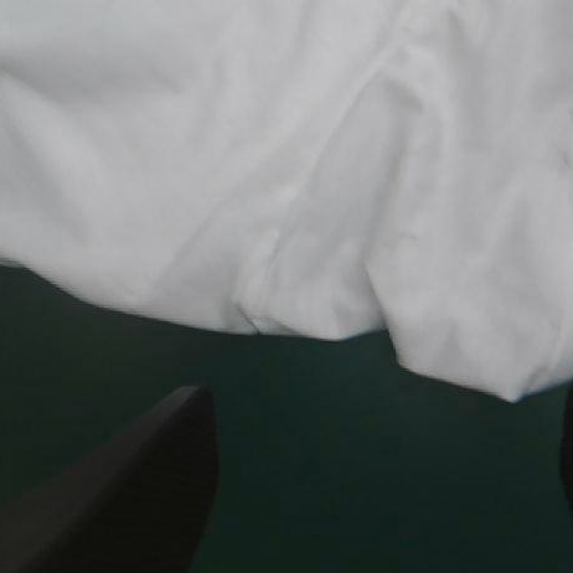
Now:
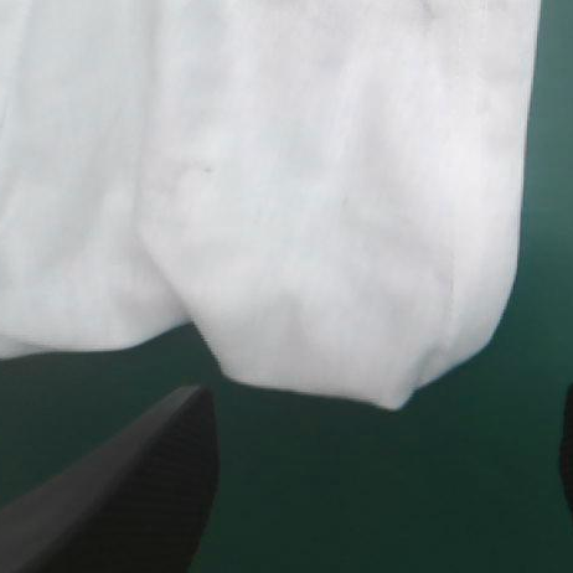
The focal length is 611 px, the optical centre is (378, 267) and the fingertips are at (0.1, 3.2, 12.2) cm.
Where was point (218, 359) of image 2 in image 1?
[398, 354]
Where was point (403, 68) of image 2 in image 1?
[544, 194]
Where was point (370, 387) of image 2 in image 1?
[497, 385]
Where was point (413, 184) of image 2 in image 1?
[542, 264]
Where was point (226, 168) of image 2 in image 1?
[425, 238]
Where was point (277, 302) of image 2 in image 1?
[441, 323]
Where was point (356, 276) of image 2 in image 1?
[495, 315]
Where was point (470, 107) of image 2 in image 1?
out of view
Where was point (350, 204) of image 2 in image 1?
[497, 270]
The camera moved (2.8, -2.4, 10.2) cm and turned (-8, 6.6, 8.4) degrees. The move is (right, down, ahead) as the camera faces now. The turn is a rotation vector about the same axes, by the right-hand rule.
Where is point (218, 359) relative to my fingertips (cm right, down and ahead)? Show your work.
Same point in image 1: (398, 354)
Lens distortion: small
Corrected for the turn = (398, 354) rotated by (8, -6.6, -8.4) degrees = (334, 270)
Disparity in x = 334 - 218 = 116 px
Pixels from centre = 334 - 378 = -44 px
Depth = (focal length * move right - pixels from centre * move ahead) / disparity = (611 * 2.8 - (-44) * 10.2) / 116 = (1710.8 - (-448.8)) / 116 = 2159.6 / 116 = 18.6 cm
Right of the camera = (x - centre x) * depth / focal length = (218 - 378) * 18.6 / 611 = -4.9 cm
Down from the camera = (y - centre y) * depth / focal length = (359 - 267) * 18.6 / 611 = 2.8 cm
From the fingertips = (right, down, depth) - fingertips = (-4.9, 2.8, 18.6) - (0.1, 3.2, 12.2) = (-5.0, -0.4, 6.4) cm
Between the fingers? no
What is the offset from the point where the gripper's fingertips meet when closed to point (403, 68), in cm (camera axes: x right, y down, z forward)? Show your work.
Same point in image 1: (544, 194)
Lens distortion: small
Corrected for the turn = (544, 194) rotated by (8, -6.6, -8.4) degrees = (456, 90)
Disparity in x = 456 - 403 = 53 px
Pixels from centre = 456 - 378 = 78 px
Depth = (focal length * move right - pixels from centre * move ahead) / disparity = (611 * 2.8 - 78 * 10.2) / 53 = (1710.8 - 795.6) / 53 = 915.2 / 53 = 17.3 cm
Right of the camera = (x - centre x) * depth / focal length = (403 - 378) * 17.3 / 611 = 0.7 cm
Down from the camera = (y - centre y) * depth / focal length = (68 - 267) * 17.3 / 611 = -5.6 cm
From the fingertips = (right, down, depth) - fingertips = (0.7, -5.6, 17.3) - (0.1, 3.2, 12.2) = (0.6, -8.8, 5.1) cm
Between the fingers? no
